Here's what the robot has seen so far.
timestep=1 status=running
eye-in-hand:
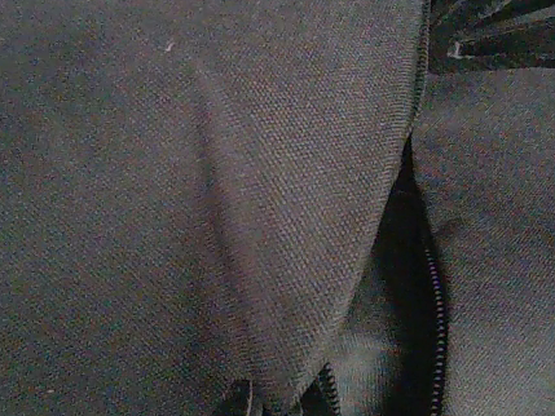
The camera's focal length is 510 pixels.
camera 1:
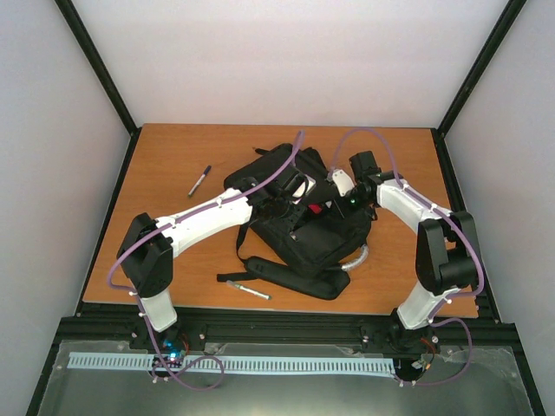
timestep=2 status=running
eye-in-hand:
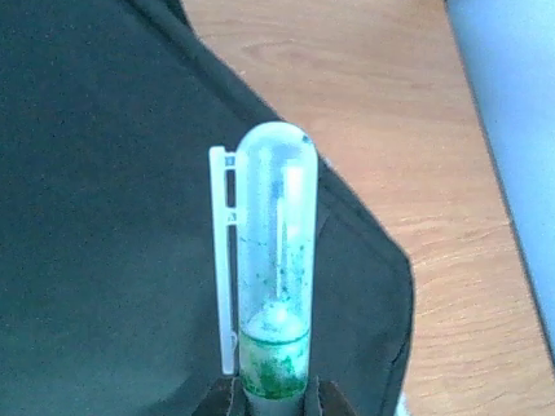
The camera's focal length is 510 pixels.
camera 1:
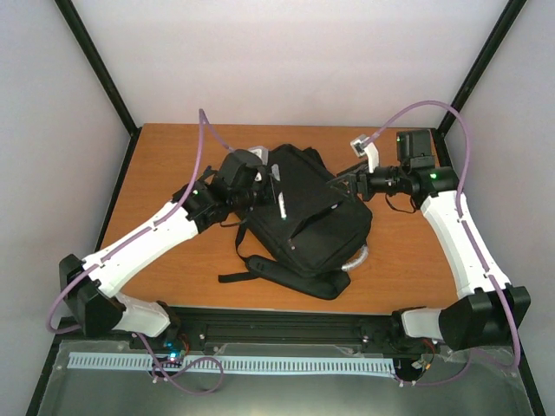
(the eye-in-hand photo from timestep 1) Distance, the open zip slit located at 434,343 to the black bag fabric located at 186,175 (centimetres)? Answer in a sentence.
Going straight from the open zip slit located at 434,343 to the black bag fabric located at 186,175 covers 8.3 centimeters.
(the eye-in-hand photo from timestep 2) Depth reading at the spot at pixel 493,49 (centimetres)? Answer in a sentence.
Along the camera's viewing axis, the spot at pixel 493,49 is 74.9 centimeters out.
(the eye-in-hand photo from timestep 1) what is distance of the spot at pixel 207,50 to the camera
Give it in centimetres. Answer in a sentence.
The distance from the camera to the spot at pixel 207,50 is 15.0 centimeters.
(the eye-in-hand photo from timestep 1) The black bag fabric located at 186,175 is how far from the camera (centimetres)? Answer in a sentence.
The image puts the black bag fabric located at 186,175 at a depth of 13.9 centimeters.
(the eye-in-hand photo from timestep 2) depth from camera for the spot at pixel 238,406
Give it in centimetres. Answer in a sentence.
The distance between the lens and the spot at pixel 238,406 is 8.0 centimeters.
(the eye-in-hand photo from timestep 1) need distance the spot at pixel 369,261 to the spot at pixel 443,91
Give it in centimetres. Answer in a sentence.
The distance from the spot at pixel 369,261 to the spot at pixel 443,91 is 7.4 centimeters.
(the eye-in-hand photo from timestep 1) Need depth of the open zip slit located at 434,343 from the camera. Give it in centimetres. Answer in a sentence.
The open zip slit located at 434,343 appears at a camera distance of 13.9 centimeters.
